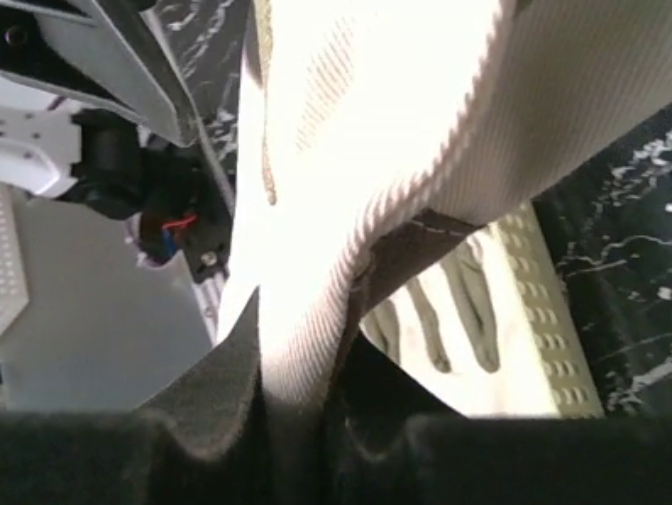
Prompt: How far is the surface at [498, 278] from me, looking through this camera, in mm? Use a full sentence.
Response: Along the camera's viewing axis, the surface at [498, 278] is 395 millimeters out.

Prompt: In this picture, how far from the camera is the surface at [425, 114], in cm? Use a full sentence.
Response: The surface at [425, 114] appears at a camera distance of 6.7 centimeters.

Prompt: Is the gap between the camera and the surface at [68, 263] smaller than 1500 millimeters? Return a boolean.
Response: True

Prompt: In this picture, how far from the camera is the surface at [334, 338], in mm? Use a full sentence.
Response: The estimated depth of the surface at [334, 338] from the camera is 82 millimeters.

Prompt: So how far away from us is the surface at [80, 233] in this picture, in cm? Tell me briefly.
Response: The surface at [80, 233] is at a depth of 83.2 centimeters.

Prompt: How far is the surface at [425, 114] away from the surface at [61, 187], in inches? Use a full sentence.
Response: The straight-line distance between the surface at [425, 114] and the surface at [61, 187] is 21.5 inches.

